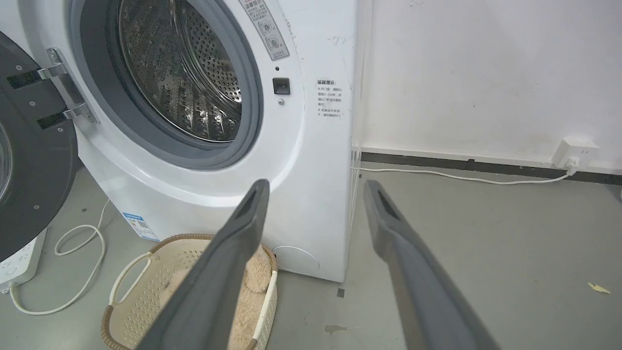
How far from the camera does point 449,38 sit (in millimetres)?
644

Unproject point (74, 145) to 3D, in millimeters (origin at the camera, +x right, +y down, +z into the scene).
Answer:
(-446, -50, 437)

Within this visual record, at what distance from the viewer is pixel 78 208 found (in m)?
0.86

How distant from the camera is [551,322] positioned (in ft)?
1.55

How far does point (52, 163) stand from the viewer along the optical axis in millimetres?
413

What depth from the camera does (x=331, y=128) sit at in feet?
1.03

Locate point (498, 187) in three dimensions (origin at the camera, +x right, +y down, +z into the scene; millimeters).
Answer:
(644, 55, 790)

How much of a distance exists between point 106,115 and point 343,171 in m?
0.46

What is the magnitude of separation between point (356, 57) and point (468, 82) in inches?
24.55

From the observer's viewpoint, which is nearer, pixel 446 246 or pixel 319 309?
pixel 319 309

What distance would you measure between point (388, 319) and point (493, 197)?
550mm

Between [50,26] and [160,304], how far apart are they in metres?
0.56

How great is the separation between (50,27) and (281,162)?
0.43 metres

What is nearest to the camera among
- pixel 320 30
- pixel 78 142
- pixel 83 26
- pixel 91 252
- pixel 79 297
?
pixel 320 30

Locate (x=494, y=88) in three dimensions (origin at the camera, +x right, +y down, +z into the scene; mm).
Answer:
(549, -246, 687)

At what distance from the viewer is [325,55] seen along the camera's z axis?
262mm

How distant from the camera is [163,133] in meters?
0.50

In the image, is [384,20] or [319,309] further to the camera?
[384,20]

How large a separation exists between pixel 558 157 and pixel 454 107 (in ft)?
1.29

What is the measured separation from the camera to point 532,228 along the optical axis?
2.160 ft

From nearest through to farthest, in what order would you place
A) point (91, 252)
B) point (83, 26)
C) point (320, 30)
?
point (320, 30), point (83, 26), point (91, 252)

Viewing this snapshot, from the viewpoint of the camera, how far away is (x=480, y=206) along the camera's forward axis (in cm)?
73.5

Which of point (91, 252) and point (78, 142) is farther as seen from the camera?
point (91, 252)
